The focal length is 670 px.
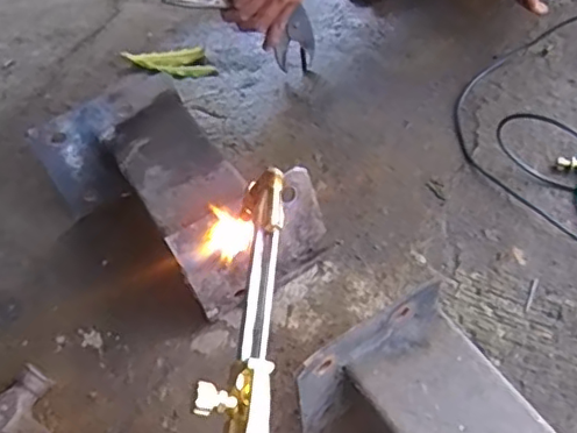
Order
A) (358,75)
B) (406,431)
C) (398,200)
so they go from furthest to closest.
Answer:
(358,75)
(398,200)
(406,431)

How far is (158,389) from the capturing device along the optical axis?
65.9 centimetres

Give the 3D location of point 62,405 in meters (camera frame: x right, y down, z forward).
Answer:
(-0.217, 0.182, 0.659)

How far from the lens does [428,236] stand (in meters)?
0.709

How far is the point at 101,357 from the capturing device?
0.681 m

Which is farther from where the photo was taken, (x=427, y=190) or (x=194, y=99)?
(x=194, y=99)

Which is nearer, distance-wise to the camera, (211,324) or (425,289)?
(425,289)

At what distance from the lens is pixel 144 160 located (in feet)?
2.327

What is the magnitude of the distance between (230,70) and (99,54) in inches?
8.20

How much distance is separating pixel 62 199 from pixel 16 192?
7.6cm

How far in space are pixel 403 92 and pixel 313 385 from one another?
456mm

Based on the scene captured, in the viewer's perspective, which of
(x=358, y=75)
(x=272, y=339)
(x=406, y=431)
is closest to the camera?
(x=406, y=431)

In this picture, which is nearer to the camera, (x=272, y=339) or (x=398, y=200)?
(x=272, y=339)

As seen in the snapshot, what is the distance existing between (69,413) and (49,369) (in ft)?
0.183

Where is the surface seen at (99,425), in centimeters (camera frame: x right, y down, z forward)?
(-17.7, 19.6, 64.1)

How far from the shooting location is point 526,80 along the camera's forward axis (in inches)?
32.10

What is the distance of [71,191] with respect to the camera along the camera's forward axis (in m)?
0.780

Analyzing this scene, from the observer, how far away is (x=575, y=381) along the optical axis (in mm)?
591

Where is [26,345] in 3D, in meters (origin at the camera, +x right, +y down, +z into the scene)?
(-0.269, 0.132, 0.706)

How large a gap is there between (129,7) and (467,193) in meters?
0.605

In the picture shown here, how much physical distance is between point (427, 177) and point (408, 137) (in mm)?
63

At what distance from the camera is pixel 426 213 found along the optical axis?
72.7cm

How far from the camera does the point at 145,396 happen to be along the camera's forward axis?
654mm
